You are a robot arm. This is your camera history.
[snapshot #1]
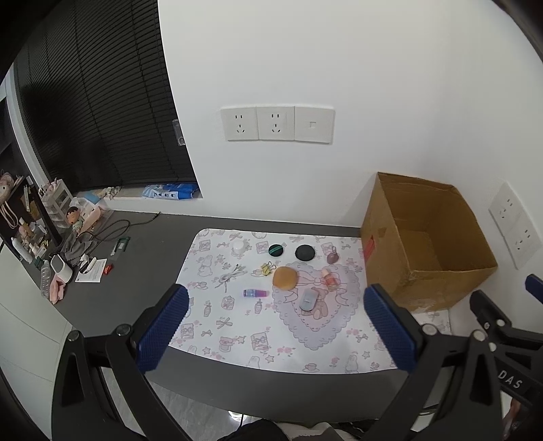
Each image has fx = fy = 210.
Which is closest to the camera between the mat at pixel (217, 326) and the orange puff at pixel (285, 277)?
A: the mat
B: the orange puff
A
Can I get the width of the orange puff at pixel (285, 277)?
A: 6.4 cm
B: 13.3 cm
A
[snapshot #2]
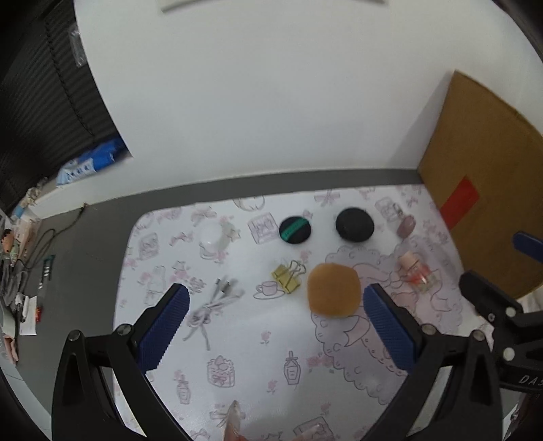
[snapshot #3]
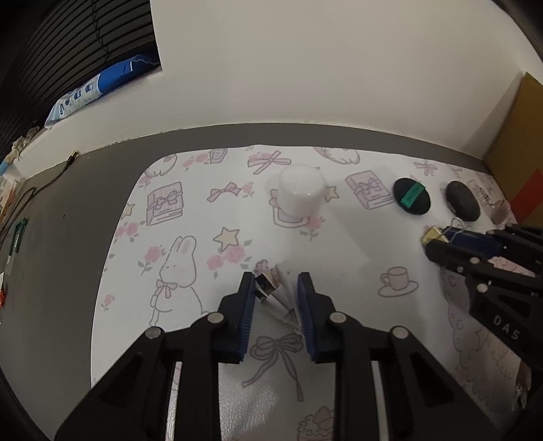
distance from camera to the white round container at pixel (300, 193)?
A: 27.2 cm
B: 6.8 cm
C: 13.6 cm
C
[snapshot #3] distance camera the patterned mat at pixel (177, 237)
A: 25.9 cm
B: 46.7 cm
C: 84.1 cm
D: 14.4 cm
D
